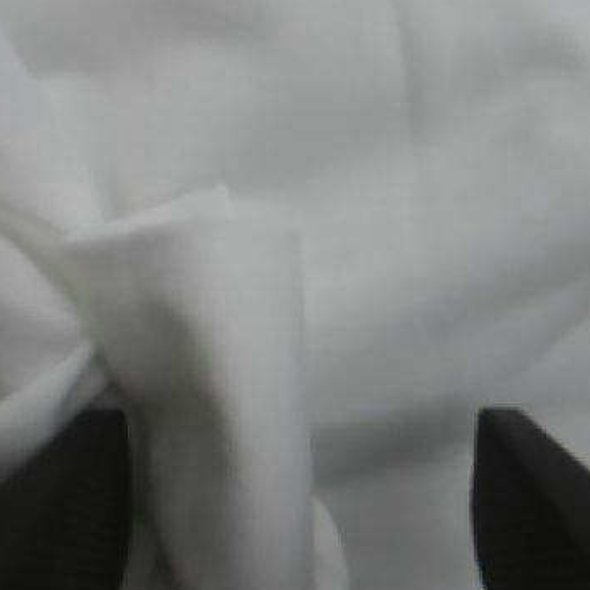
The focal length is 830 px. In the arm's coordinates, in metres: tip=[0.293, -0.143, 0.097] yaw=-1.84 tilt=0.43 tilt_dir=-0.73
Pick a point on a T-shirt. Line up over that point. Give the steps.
T-shirt: pixel (207, 325)
Spot straight below the gripper: (290, 445)
Gap right in the picture ≈ -0.013 m
Gap up in the picture ≈ 0.021 m
Picture right, in the arm's axes = (cos(yaw), sin(yaw)) = (cos(-1.84), sin(-1.84)) = (-0.266, -0.964)
Picture up, in the arm's axes = (-sin(yaw), cos(yaw)) = (0.964, -0.266)
Move = gap right * picture right + gap up * picture up = -0.013 * (-0.266, -0.964) + 0.021 * (0.964, -0.266) = (0.024, 0.007) m
Goal = tip + move = (0.293, -0.143) + (0.024, 0.007) = (0.317, -0.136) m
Distance to move = sqrt(0.024^2 + 0.007^2) = 0.025 m
Already lined up (within 0.02 m)? 0.025 >= 0.02, so no
